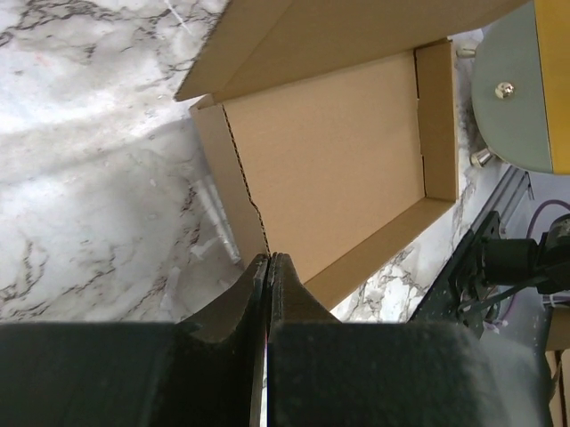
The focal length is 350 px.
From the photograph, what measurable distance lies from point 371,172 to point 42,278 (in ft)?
0.70

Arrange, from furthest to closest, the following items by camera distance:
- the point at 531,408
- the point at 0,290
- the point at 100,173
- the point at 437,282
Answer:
1. the point at 531,408
2. the point at 437,282
3. the point at 100,173
4. the point at 0,290

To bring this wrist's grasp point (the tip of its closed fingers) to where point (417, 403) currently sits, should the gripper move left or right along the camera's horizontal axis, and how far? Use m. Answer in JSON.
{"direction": "right", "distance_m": 0.018}

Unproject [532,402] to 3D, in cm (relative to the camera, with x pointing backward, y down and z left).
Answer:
(-60.3, 32.2, -42.5)

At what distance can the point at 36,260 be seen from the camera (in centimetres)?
14.4

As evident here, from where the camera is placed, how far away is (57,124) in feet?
0.50

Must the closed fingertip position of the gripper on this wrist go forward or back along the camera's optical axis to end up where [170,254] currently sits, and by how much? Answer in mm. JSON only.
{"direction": "forward", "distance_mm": 34}

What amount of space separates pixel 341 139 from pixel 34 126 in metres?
0.17

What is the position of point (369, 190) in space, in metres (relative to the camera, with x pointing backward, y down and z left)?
(-0.266, -0.021, -0.062)

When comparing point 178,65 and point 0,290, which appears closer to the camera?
point 0,290

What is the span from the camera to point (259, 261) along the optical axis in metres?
0.13

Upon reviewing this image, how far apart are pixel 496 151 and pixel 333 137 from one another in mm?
334

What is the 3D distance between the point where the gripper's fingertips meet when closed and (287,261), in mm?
20

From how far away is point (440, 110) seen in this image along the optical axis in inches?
11.02

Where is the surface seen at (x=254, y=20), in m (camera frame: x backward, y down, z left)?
(-0.092, -0.053, 0.009)

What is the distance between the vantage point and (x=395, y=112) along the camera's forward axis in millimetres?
272

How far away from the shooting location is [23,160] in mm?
143

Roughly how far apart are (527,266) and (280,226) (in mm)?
363

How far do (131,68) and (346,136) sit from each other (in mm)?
138

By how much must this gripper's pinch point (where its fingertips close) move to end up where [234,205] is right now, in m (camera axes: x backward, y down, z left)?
(-0.032, -0.025, 0.021)

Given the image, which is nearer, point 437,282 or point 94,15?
point 94,15

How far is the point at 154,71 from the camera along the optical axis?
184 millimetres

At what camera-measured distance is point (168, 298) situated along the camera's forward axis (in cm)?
18.1

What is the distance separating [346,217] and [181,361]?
0.23 metres

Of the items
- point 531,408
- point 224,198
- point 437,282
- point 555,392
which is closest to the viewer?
point 224,198

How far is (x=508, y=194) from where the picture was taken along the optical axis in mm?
601
